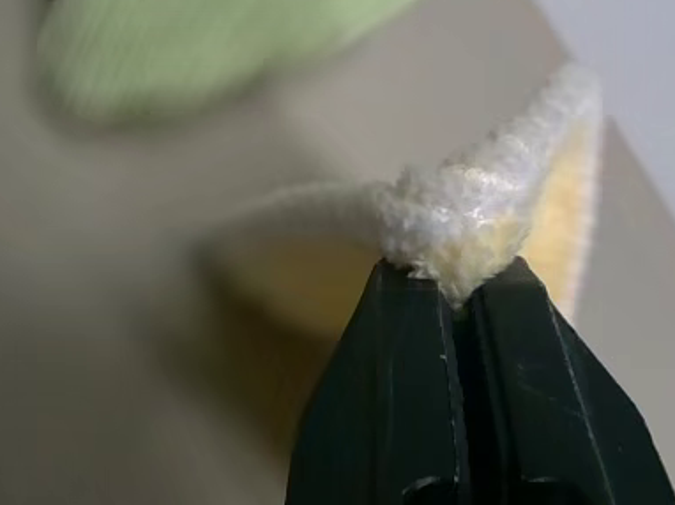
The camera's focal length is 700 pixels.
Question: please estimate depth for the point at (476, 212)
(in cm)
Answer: 8.1 cm

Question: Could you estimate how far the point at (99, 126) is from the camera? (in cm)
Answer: 16.5 cm

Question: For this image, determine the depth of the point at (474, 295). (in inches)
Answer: 3.0 in

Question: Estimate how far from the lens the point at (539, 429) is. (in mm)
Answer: 63 mm

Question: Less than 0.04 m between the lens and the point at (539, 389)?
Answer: no

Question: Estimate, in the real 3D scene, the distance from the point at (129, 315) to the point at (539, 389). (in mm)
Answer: 103 mm

